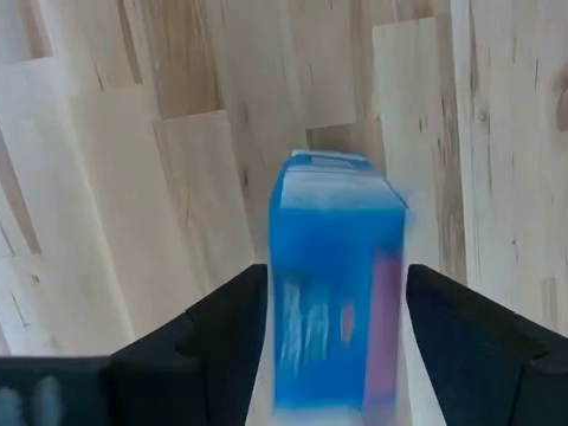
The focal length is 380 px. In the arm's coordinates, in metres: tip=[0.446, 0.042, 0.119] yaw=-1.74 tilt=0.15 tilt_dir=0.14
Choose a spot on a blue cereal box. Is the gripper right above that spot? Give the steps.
Blue cereal box: pixel (334, 272)
Going straight down, the gripper lands at: (342, 279)
Offset right in the image ≈ -0.003 m
Offset up in the image ≈ 0.001 m
Image right, in the arm's axes = (cos(yaw), sin(yaw)) = (cos(-1.74), sin(-1.74)) = (-0.168, -0.986)
Image up, in the arm's axes = (-sin(yaw), cos(yaw)) = (0.986, -0.168)
Move = offset right × image right + offset up × image up = -0.003 × (-0.168, -0.986) + 0.001 × (0.986, -0.168) = (0.001, 0.003) m
New position = tip + move = (0.446, 0.042) + (0.001, 0.003) = (0.447, 0.045) m
Distance to move = √(0.001² + 0.003²) = 0.003 m
Lined up (within 0.02 m)? 0.003 < 0.02, so yes
